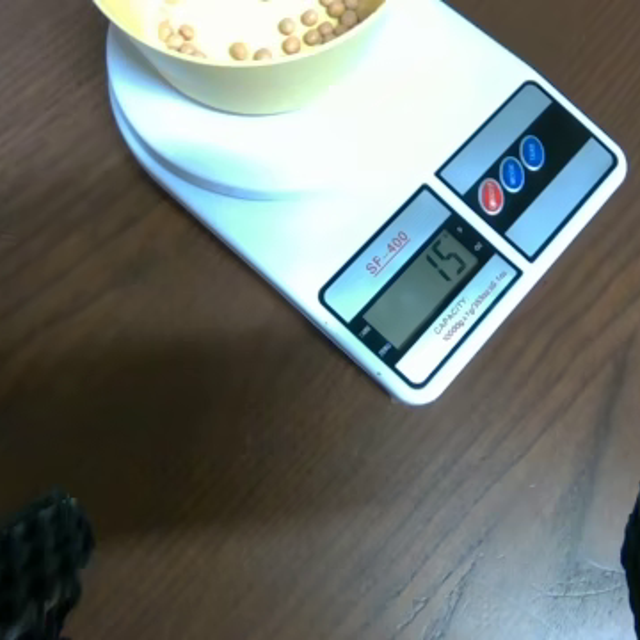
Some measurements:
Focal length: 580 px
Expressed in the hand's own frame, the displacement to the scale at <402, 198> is 17 millimetres to the right, 13 millimetres up and 166 millimetres forward.
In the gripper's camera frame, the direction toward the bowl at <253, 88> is up.
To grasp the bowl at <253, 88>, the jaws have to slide left.
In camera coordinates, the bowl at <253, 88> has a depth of 210 millimetres.
